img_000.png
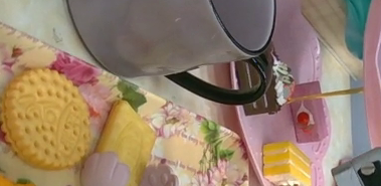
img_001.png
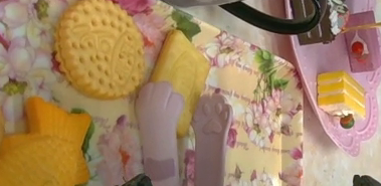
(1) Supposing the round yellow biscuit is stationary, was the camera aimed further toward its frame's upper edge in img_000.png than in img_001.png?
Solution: yes
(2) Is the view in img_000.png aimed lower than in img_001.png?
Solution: no
